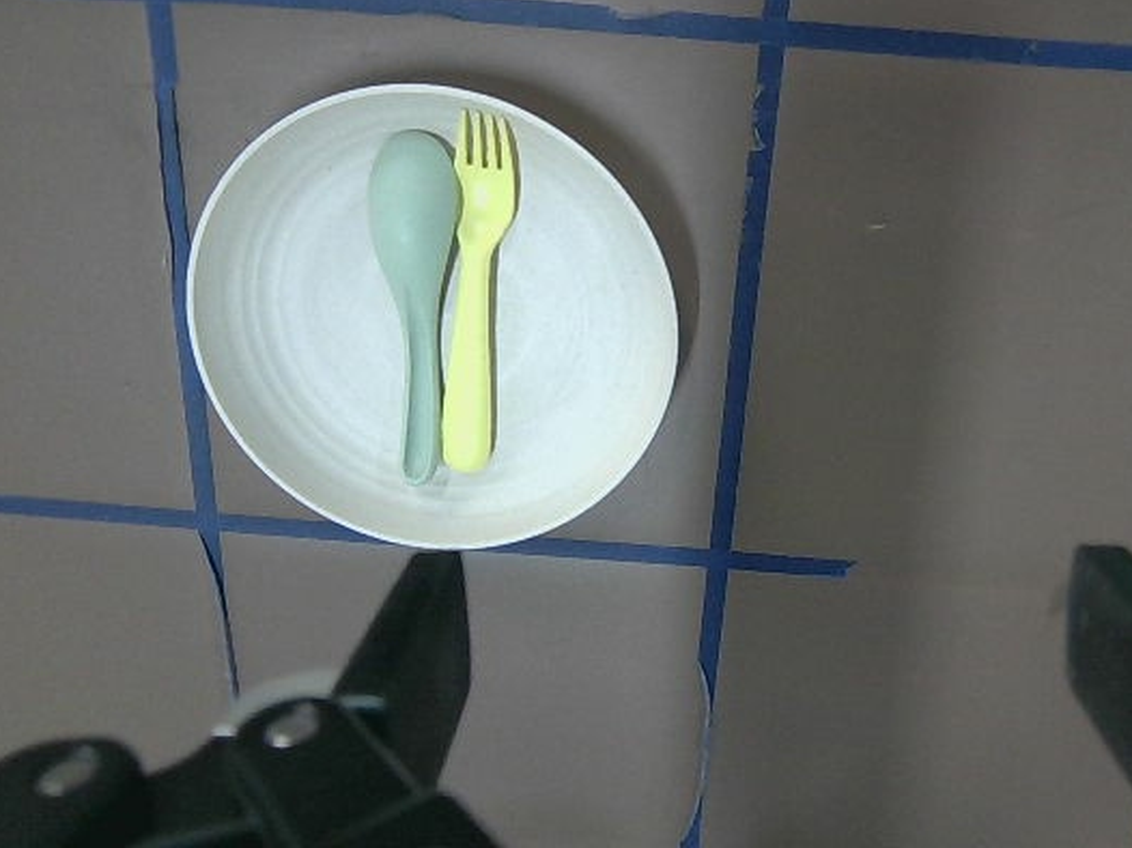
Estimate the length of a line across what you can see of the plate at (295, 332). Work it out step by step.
Real size ≈ 19.7 cm
Opposite edges: (188, 316), (674, 316)
Apparent size = 674 − 188 = 486 px
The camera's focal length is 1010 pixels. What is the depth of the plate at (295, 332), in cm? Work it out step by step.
Distance = focal length × real size ÷ apparent size = 1010 × 19.7 ÷ 486 = 40.9 cm
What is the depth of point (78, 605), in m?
0.49
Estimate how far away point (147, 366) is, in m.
0.45
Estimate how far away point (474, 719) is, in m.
0.51
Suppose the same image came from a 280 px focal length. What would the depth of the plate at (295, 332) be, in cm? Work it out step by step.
Distance = focal length × real size ÷ apparent size = 280 × 19.7 ÷ 486 = 11.3 cm
